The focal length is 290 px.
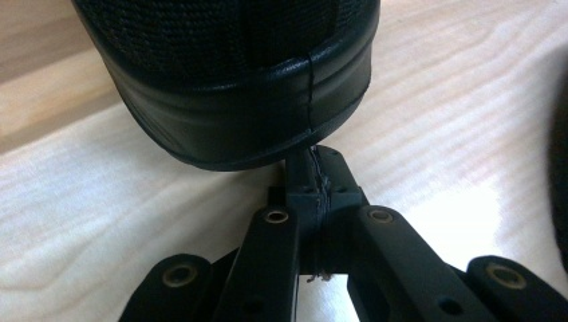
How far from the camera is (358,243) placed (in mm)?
73

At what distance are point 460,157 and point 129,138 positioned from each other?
139mm

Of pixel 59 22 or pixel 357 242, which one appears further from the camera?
pixel 59 22

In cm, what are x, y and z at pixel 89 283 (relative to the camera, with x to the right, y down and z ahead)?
(-7.0, 4.4, 10.3)

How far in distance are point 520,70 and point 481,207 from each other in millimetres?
72

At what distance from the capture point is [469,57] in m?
0.138

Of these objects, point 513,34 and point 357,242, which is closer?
point 357,242

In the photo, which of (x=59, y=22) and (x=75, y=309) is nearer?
(x=75, y=309)

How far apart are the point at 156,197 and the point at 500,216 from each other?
140mm

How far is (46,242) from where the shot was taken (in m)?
0.105

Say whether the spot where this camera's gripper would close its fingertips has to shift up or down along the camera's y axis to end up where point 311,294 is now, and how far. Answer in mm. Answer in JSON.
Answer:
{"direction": "down", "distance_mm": 42}

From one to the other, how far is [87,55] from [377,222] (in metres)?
0.122

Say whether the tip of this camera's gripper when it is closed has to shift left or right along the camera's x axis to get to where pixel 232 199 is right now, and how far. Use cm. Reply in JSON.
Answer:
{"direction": "left", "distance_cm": 3.0}

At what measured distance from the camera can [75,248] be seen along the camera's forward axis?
10.5 centimetres

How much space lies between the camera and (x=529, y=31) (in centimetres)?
14.4

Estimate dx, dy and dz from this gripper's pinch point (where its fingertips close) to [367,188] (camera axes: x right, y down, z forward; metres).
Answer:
(0.025, 0.004, 0.005)

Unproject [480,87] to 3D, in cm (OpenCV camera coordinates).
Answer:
(9.1, -3.4, 13.4)

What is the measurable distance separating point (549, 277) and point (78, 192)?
0.188m

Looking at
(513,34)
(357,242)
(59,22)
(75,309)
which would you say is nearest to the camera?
(357,242)

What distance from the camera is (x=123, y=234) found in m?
0.108

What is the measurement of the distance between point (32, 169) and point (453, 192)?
16.8 centimetres

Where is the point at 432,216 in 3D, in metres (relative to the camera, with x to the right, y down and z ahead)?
(0.060, 0.023, 0.118)

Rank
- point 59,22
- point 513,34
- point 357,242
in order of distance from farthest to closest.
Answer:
point 513,34
point 59,22
point 357,242

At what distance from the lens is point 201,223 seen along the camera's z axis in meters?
0.111

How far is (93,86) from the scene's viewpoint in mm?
111

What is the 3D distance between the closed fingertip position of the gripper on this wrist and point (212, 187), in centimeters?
3.8

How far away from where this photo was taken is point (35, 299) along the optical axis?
100mm
